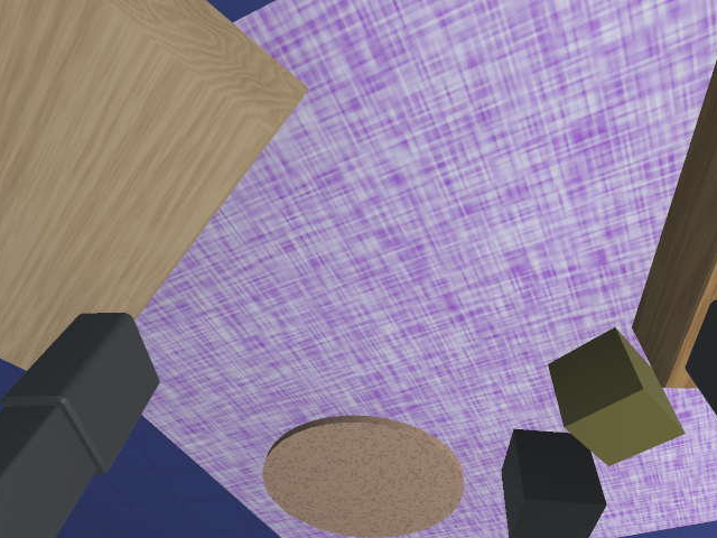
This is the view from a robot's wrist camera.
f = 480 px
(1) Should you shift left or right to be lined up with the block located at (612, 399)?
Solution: Right
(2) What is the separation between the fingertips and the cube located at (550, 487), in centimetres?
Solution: 14.6 centimetres
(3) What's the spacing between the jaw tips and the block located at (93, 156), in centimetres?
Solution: 9.0 centimetres
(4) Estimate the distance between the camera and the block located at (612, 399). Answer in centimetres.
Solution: 16.9 centimetres
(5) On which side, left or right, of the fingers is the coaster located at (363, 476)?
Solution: Left
